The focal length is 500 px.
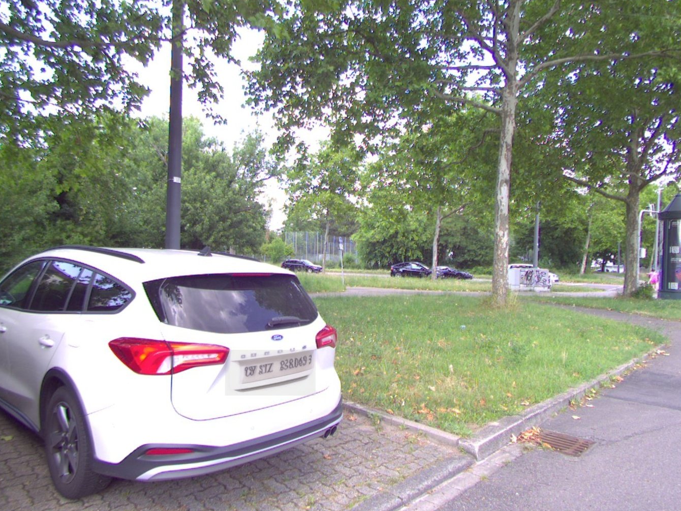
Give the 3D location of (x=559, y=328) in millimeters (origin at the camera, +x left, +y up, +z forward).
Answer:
(-4222, -1354, 10163)

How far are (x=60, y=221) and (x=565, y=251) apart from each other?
2469 inches

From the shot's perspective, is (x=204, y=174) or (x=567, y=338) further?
(x=204, y=174)

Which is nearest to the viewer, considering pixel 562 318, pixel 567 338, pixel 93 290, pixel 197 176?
pixel 93 290

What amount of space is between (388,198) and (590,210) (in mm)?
34529

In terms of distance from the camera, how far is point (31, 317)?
3.58 m

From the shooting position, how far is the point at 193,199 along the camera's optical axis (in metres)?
25.8

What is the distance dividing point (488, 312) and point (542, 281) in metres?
22.4

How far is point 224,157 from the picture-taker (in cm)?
2860

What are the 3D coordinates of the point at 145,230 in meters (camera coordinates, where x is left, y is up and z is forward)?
(9.40, 1.18, 23.56)

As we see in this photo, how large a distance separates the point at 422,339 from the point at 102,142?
8.44m

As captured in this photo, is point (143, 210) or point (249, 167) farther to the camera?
point (249, 167)

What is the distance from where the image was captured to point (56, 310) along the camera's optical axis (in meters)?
3.32

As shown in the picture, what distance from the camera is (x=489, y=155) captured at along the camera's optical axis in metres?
17.6

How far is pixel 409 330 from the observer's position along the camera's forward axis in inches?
356

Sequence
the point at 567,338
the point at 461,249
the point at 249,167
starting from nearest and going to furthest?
the point at 567,338, the point at 249,167, the point at 461,249

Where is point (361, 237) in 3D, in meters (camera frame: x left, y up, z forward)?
(-2.55, 2.21, 65.18)

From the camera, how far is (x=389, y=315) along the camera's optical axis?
34.7 ft

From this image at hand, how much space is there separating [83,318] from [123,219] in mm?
18978

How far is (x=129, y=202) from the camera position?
2230cm

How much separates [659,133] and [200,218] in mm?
19677

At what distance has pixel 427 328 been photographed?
920 cm

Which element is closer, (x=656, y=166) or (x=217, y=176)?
(x=656, y=166)
